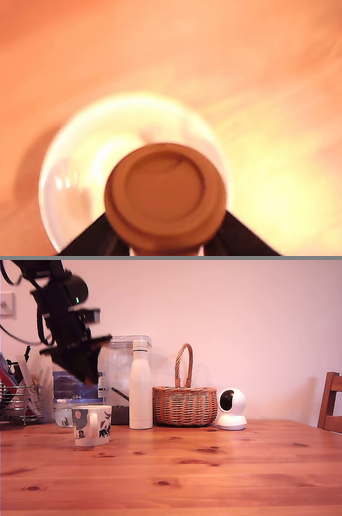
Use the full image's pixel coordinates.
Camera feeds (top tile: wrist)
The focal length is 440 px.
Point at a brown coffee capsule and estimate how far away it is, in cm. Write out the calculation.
Position in the image: (166, 197)
Edge pixels: (122, 158), (206, 242)
Apparent span = sqrt((206 - 122)**2 + (242 - 158)**2) = 119 px
True span ~ 2.6 cm
Depth = focal length * true span / apparent span = 440 * 2.6 / 119 = 9.6 cm
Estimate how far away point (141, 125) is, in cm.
23.1
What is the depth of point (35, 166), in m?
0.259
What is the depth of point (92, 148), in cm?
24.3
